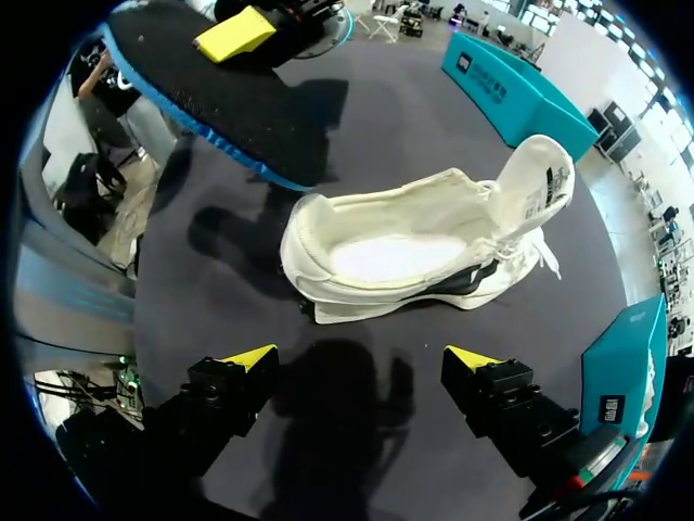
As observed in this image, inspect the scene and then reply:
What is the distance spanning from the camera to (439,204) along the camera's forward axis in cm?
17.7

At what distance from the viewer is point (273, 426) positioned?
0.568ft

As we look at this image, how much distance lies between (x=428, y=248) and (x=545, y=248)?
4.71 inches

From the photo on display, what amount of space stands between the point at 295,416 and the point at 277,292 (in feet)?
0.41

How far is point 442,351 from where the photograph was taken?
0.698ft

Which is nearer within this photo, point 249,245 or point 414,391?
point 414,391

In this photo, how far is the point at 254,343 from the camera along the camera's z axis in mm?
199

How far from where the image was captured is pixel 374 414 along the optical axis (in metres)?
0.19

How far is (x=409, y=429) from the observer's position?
7.24 inches

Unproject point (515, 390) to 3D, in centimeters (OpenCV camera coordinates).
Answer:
(5.7, 4.5, 6.1)

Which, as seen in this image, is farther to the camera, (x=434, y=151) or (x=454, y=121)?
(x=454, y=121)

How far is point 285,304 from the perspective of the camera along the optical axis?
0.703ft

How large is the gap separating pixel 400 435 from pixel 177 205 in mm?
400

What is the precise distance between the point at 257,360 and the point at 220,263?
184mm

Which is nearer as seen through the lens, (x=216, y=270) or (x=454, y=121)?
(x=216, y=270)

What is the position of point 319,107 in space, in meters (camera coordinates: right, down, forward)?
(-0.073, -0.271, 0.316)

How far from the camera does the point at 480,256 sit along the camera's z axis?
0.438ft
